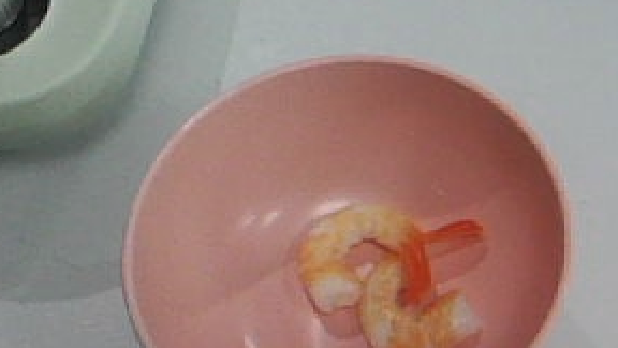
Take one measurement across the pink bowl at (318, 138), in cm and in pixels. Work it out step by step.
Real size ≈ 13.4 cm
Opposite edges: (125, 254), (567, 254)
Size in the image = 567 − 125 = 442 px
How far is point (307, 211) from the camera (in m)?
0.38
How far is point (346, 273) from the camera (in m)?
0.36
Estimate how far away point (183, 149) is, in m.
0.34
